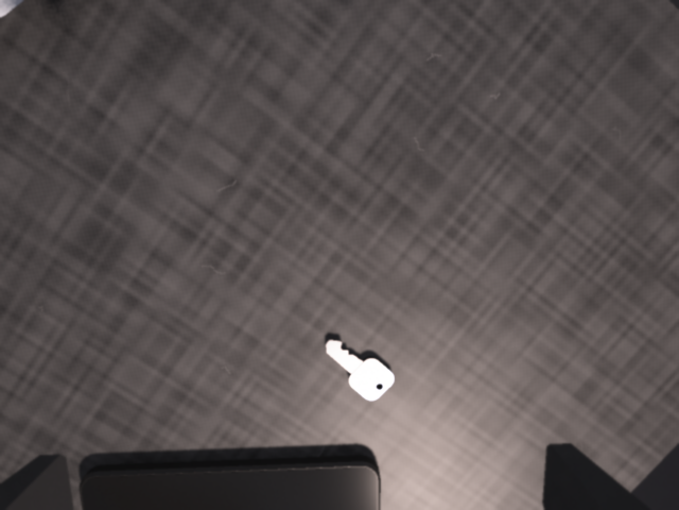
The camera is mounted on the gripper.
Prompt: If I wanted my jaws lined up with the key, how far would I slide sideways? I need it in m.
Response: Around 0.019 m right.

Prompt: In the gripper's frame, what is the left/right and up/down move toward the spot at pixel (65, 172)? I need it in m.
Response: Shift it 0.113 m left and 0.063 m up.

Prompt: In the gripper's frame, what is the left/right and up/down move toward the spot at pixel (221, 19)? I need it in m.
Response: I'd say 0.042 m left and 0.126 m up.

Prompt: What lateral offset separates the spot at pixel (107, 471) from the gripper's fingertips? I need it in m.
Response: Something like 0.107 m left.

